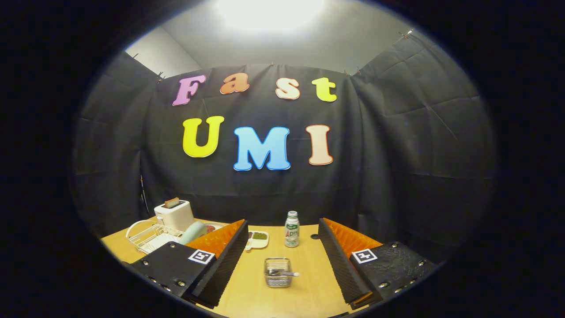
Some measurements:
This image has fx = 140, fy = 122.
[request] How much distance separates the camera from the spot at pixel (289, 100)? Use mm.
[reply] About 935 millimetres from the camera.
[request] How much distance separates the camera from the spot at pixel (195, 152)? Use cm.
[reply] 82.1 centimetres, roughly.
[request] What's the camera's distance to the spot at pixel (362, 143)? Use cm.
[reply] Around 92.7 centimetres.
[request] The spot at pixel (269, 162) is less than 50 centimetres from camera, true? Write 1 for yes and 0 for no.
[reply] 0
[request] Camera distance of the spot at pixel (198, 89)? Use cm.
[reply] Close to 83.4 centimetres.
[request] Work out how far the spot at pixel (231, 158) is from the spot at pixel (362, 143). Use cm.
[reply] Approximately 89.9 centimetres.
